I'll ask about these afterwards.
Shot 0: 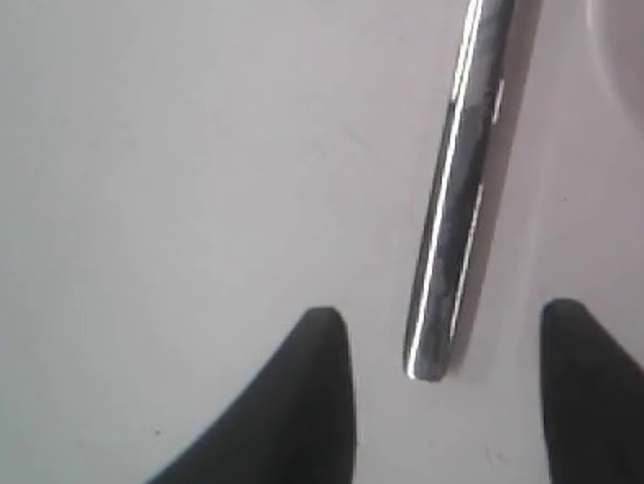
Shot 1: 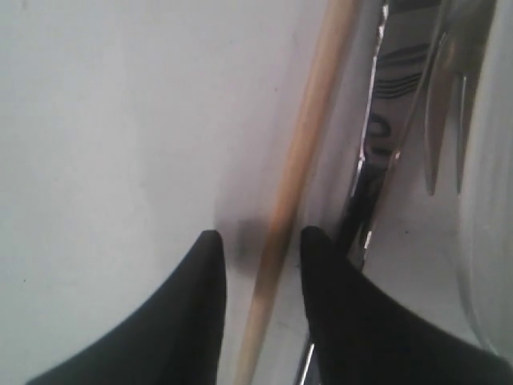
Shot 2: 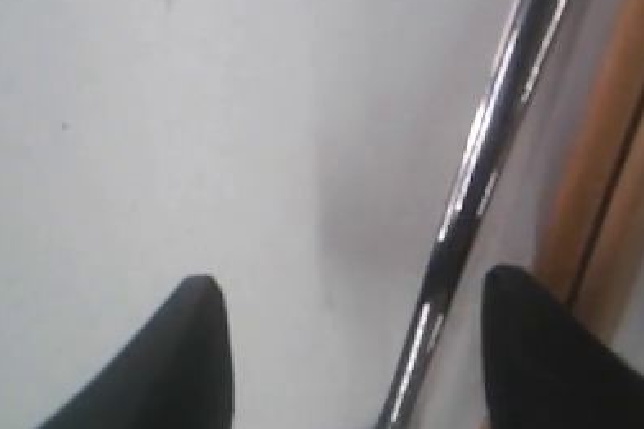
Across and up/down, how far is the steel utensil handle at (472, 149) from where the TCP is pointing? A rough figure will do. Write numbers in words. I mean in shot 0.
Right: one centimetre and up: three centimetres

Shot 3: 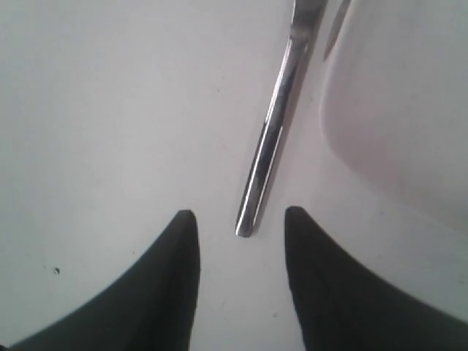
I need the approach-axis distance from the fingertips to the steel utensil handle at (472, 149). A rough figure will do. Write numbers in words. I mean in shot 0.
Five centimetres

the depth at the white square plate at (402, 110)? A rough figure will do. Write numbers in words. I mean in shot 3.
Seventeen centimetres

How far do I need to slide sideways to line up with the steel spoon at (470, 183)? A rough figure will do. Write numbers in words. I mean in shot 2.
Right: two centimetres

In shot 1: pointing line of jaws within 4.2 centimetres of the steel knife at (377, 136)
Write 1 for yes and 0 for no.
0

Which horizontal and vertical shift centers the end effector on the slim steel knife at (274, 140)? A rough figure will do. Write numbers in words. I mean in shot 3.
Right: two centimetres and up: two centimetres

